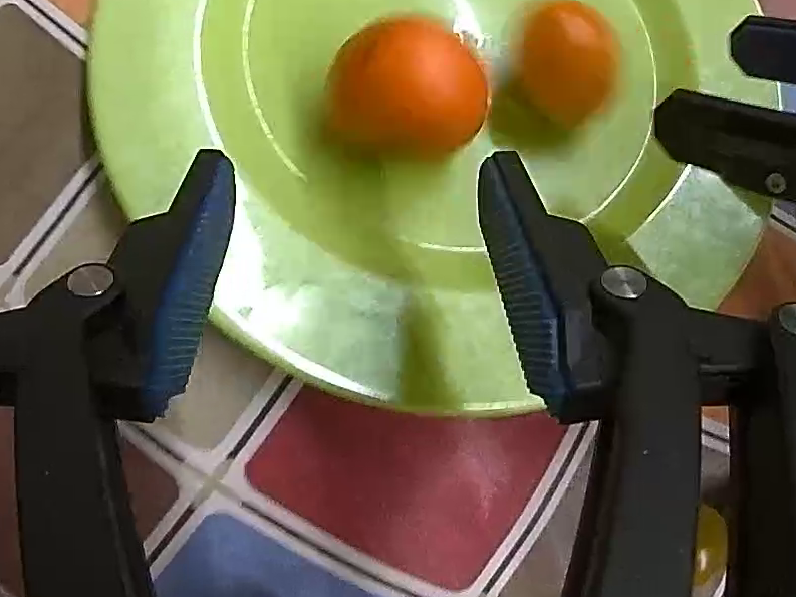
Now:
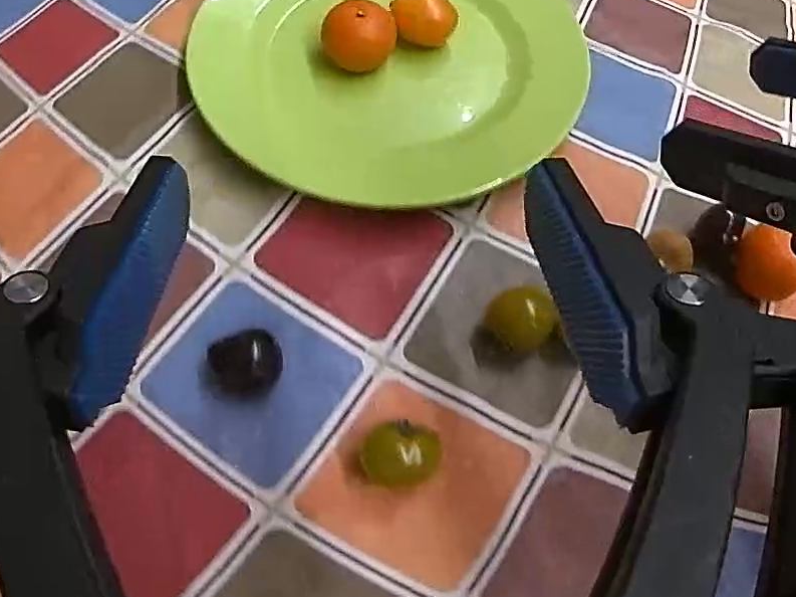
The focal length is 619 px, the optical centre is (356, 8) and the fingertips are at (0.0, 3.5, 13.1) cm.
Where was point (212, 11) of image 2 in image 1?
out of view
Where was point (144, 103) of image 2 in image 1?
[25, 142]
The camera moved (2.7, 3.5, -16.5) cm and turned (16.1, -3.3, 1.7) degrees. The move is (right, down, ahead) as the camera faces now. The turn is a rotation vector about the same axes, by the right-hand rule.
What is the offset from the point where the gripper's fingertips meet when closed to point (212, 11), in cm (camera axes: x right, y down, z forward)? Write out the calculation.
Match in image 1: out of view, so can't triangulate
Estimated depth ≈ 34.6 cm
Right of the camera ≈ -8.2 cm
Down from the camera ≈ 0.2 cm
Offset = (right, down, depth) - fingertips = (-8.2, 0.2, 34.6) - (0.0, 3.5, 13.1) = (-8.2, -3.3, 21.5) cm
Is that point where the fingertips would close? no
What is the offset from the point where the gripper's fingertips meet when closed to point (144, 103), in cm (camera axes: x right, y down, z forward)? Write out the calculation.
Match in image 1: (25, 142)
Lens distortion: large, but it has little effect on this depth
Without the rotation = (25, 142) rotated by (-16.1, 3.3, -1.7) degrees = (43, 345)
Shift in y = 345 - 103 = 242 px
Pixels from centre = 345 - 8 = 337 px
Depth = (focal length × move down - pixels from centre × move ahead) / shift = (619 × 3.5 - 337 × (-16.5)) / 242 = (2166.5 - (-5560.5)) / 242 = 7727 / 242 = 31.9 cm
Right of the camera ≈ -11.5 cm
Down from the camera ≈ 5.1 cm
Offset = (right, down, depth) - fingertips = (-11.5, 5.1, 31.9) - (0.0, 3.5, 13.1) = (-11.5, 1.6, 18.8) cm
Is that point where the fingertips would close? no
